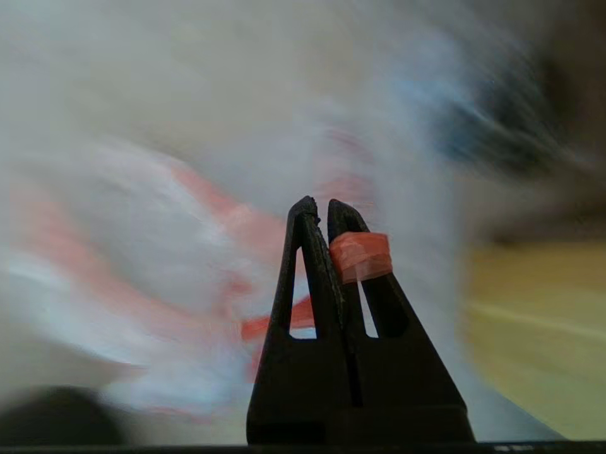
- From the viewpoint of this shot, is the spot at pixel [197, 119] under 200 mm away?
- no
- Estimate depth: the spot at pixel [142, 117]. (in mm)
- 554 mm
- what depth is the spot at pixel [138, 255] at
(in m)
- 0.495 m
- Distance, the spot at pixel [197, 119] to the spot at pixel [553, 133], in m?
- 0.436 m
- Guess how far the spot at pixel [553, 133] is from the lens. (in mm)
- 472 mm
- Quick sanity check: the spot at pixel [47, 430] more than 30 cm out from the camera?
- yes
